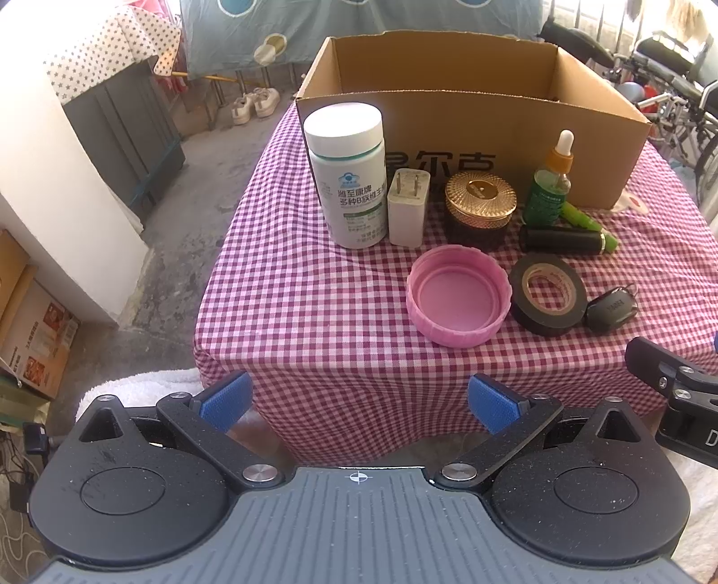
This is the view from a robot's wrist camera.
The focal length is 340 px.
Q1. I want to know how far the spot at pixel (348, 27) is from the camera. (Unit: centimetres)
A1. It's roughly 115.2 centimeters from the lens.

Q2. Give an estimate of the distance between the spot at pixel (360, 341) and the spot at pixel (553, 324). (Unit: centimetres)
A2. That's roughly 13.0 centimeters.

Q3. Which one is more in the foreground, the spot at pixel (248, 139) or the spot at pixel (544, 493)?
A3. That would be the spot at pixel (544, 493).

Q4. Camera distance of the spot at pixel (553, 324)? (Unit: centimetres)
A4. Roughly 19.7 centimeters.

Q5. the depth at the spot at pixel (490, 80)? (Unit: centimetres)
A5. About 34.3 centimeters.

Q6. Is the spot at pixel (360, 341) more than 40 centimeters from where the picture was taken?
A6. No

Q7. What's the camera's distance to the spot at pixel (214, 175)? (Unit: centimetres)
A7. That's 113.5 centimeters.

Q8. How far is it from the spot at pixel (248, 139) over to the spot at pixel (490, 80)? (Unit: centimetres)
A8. Estimated: 117.6 centimeters.

